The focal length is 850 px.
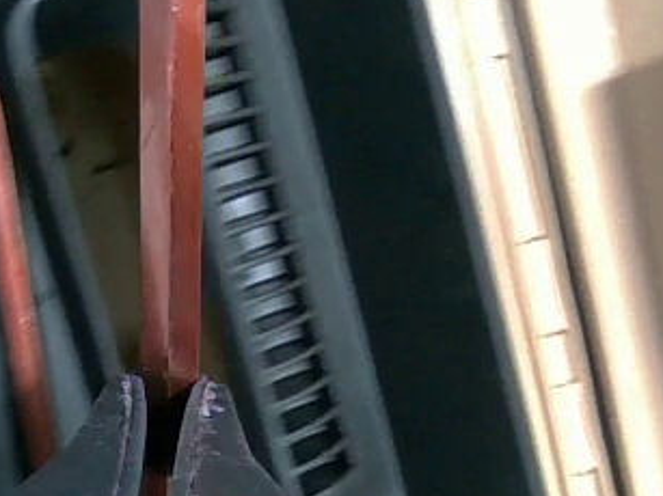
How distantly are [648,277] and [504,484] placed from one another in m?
0.085

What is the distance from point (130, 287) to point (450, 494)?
15.0cm

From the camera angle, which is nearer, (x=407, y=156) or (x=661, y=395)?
(x=407, y=156)

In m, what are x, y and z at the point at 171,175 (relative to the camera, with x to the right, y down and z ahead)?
(-0.024, -0.011, 0.124)

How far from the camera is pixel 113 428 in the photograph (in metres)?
0.113

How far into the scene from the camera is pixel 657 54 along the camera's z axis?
28.7 centimetres

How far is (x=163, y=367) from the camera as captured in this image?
131mm

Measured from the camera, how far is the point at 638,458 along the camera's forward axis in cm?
29.5

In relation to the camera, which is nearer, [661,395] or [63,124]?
[63,124]

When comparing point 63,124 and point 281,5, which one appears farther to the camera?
point 281,5

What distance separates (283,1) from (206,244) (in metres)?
0.123

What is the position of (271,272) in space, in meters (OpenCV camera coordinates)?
(-0.014, 0.006, 0.190)

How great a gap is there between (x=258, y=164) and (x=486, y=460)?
0.140 meters

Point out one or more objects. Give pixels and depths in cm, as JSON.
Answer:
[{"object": "black inner tray", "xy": [394, 320], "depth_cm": 28.4}, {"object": "reddish-brown hex key", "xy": [171, 104], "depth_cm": 12.1}]

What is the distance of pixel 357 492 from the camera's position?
28.1 cm

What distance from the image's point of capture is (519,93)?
0.909ft

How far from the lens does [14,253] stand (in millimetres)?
188

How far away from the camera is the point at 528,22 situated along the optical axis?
0.902 feet
